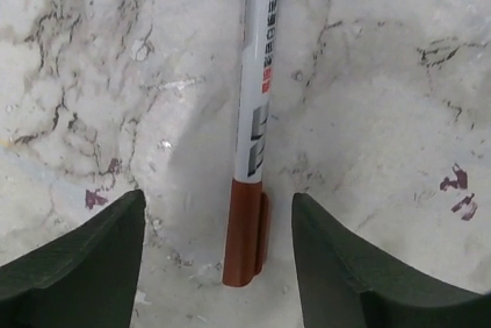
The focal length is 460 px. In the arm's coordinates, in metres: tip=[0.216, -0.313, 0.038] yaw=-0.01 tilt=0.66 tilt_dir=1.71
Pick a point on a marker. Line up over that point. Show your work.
Marker: pixel (248, 226)
Going straight down, the gripper lands at: (227, 182)
Offset right in the picture ~ 0.009 m
Offset up in the picture ~ -0.015 m
Picture right, in the arm's axes = (cos(yaw), sin(yaw)) = (cos(-0.01), sin(-0.01)) = (1.000, -0.010)
Picture up, in the arm's axes = (-sin(yaw), cos(yaw)) = (0.010, 1.000)
Move = offset right * picture right + offset up * picture up = 0.009 * (1.000, -0.010) + (-0.015) * (0.010, 1.000) = (0.009, -0.015) m
Goal = tip + move = (0.216, -0.313) + (0.009, -0.015) = (0.225, -0.328) m
Distance to move = sqrt(0.009**2 + (-0.015)**2) = 0.017 m
Lined up to begin with (within 0.02 m)? 0.017 < 0.02, so yes
